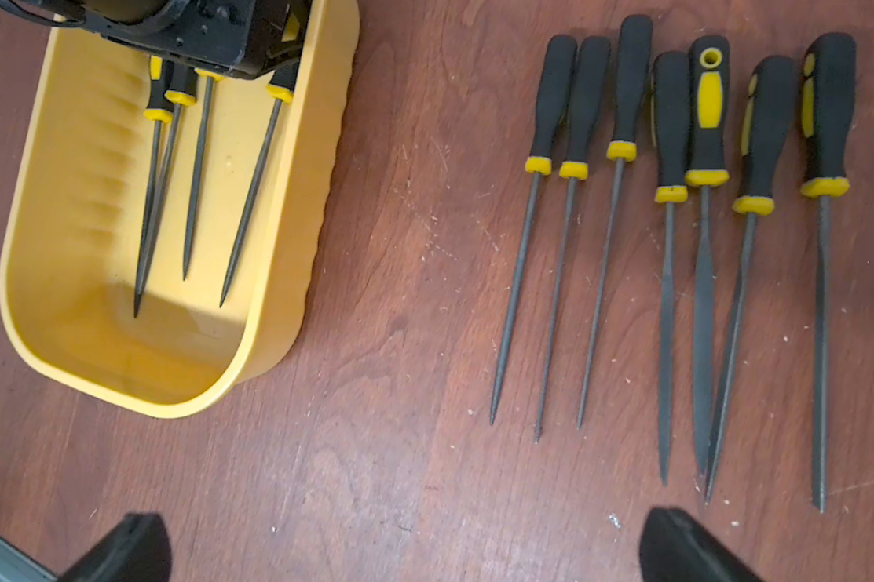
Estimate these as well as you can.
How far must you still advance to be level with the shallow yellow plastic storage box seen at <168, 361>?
Around 17.5 centimetres forward.
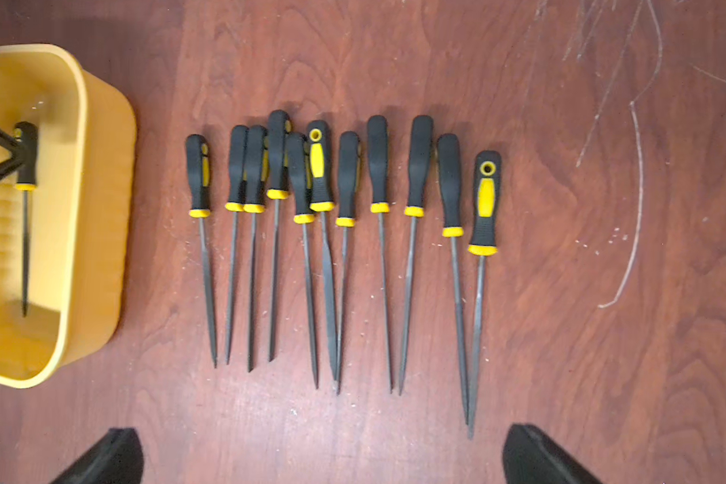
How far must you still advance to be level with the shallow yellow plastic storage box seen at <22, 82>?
Around 29.8 centimetres forward.
